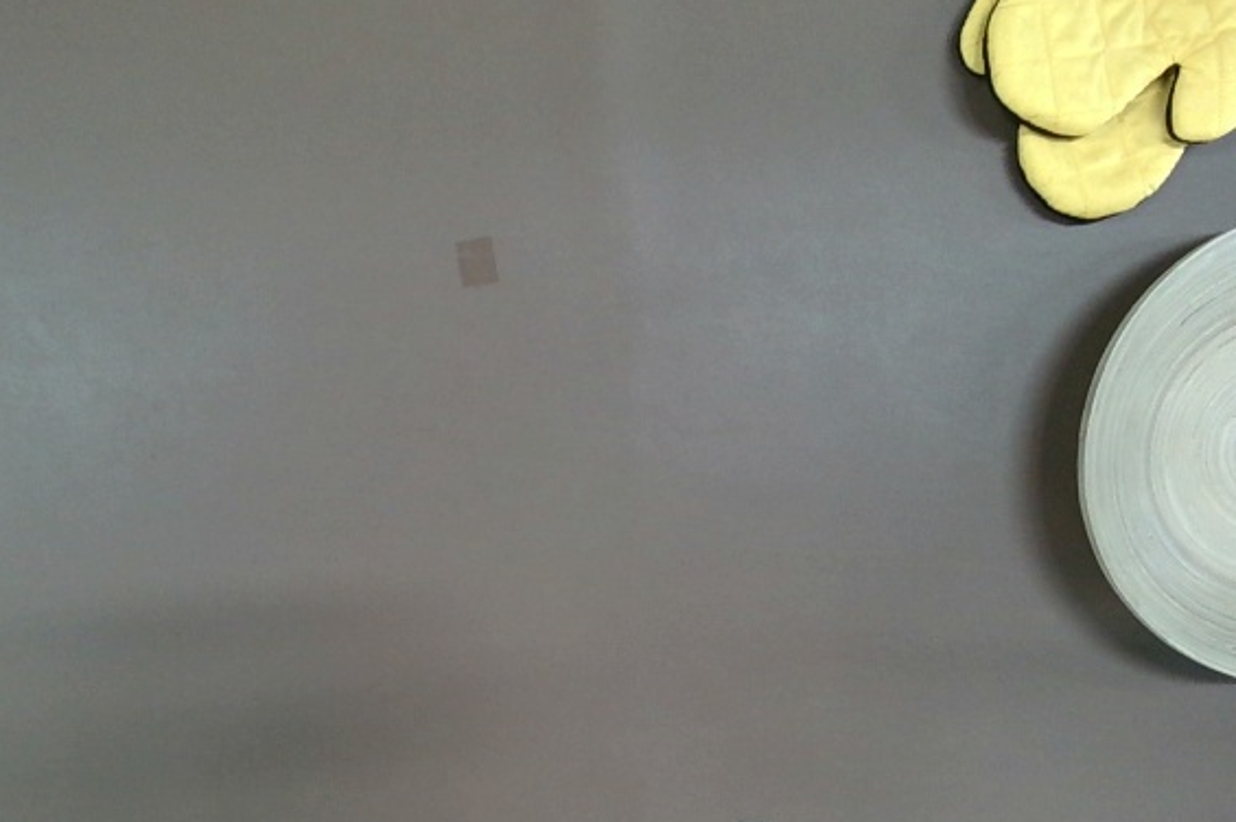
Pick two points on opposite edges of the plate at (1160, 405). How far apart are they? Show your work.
Actual size ≈ 21.6 cm
Opposite edges: (1157, 280), (1157, 635)
Size in the image = 635 − 280 = 355 px
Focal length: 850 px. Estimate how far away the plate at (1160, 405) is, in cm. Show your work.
Distance = focal length × actual size / size in the image = 850 × 21.6 / 355 = 51.7 cm
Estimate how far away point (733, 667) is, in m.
0.57
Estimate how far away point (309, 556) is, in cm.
56.6
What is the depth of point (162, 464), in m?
0.56
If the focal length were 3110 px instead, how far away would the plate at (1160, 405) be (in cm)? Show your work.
Distance = focal length × actual size / size in the image = 3110 × 21.6 / 355 = 189.2 cm
